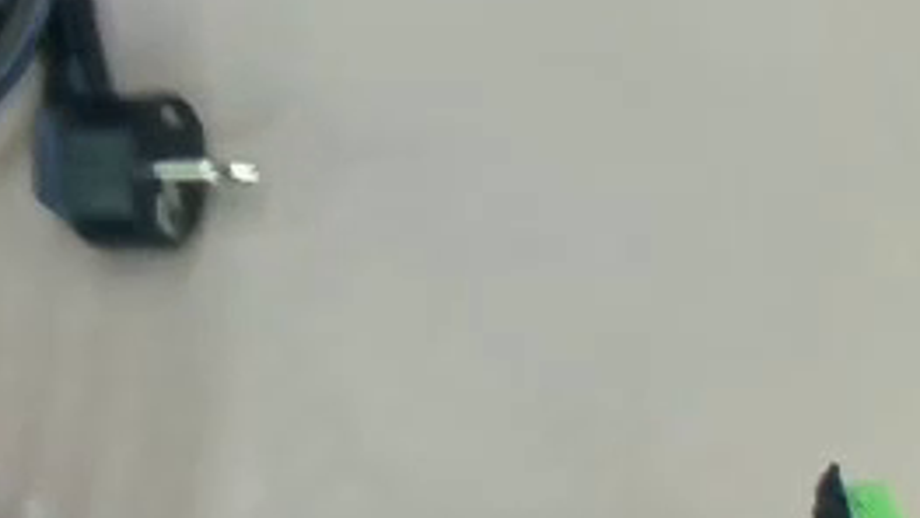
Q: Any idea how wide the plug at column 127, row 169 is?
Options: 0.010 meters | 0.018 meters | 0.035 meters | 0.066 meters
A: 0.035 meters
